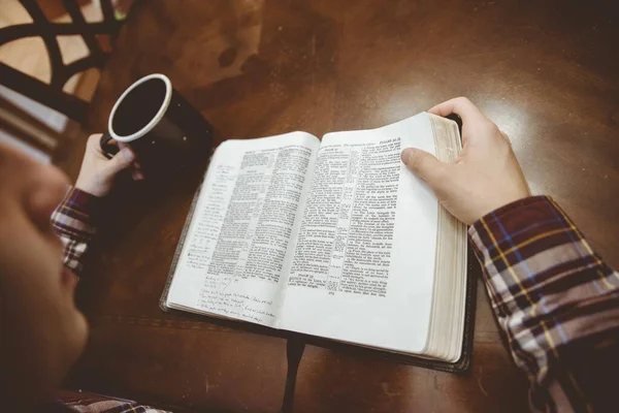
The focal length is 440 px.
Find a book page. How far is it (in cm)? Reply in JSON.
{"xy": [365, 242], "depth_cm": 40.9}
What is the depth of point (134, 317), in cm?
54.1
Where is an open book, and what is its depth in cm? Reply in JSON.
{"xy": [329, 241], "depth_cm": 42.5}
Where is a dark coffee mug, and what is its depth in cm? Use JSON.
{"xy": [157, 127], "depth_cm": 48.7}
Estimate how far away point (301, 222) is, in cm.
45.1
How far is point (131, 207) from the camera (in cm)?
60.9
